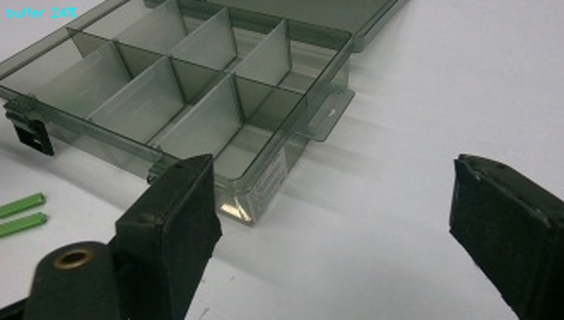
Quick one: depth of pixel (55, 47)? 26.7 centimeters.
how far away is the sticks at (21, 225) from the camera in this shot 20.5 centimeters.
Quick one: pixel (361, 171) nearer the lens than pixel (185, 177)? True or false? False.
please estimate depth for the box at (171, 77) 23.9 centimeters.
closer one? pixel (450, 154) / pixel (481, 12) Pixel (450, 154).
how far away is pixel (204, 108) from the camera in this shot 20.1 centimeters.
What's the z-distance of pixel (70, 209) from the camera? 21.3 centimeters.
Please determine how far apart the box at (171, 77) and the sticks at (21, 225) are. 11.6 centimeters.
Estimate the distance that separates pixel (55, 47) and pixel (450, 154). 27.4 centimeters.
